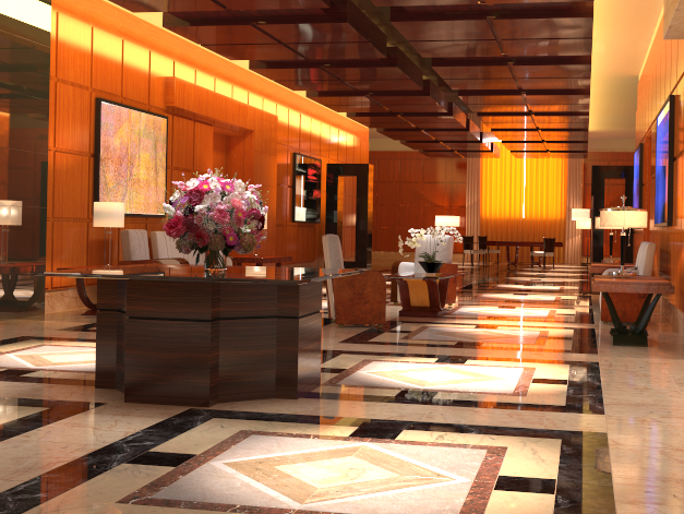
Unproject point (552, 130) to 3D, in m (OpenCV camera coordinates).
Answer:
(4.69, -2.82, 21.26)

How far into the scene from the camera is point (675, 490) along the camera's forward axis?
3872 millimetres

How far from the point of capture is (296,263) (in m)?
20.6

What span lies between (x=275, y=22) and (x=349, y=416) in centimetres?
645

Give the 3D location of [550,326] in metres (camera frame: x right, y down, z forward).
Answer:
(2.28, 0.76, 10.49)

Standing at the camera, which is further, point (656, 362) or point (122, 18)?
point (122, 18)

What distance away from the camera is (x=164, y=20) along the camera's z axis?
11045mm

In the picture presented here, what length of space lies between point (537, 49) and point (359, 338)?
480 centimetres

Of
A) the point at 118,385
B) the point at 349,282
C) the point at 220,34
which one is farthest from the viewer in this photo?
the point at 220,34

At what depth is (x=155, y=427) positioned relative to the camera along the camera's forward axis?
16.4 ft

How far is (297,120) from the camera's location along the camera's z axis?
20.3 m

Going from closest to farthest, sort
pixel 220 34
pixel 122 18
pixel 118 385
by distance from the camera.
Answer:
pixel 118 385, pixel 220 34, pixel 122 18

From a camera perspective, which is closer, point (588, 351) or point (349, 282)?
point (588, 351)

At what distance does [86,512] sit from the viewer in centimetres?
354

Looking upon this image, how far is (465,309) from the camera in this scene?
41.5 ft

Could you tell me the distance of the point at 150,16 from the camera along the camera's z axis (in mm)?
13541

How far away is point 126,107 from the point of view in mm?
12712

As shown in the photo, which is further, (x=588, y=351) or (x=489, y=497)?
(x=588, y=351)

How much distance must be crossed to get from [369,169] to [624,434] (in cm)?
1713

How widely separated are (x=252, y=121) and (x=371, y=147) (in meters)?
16.7

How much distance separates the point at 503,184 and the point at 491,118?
13552 mm

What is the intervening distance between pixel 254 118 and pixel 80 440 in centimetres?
1301

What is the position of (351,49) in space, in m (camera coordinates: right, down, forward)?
(0.12, -2.61, 12.10)
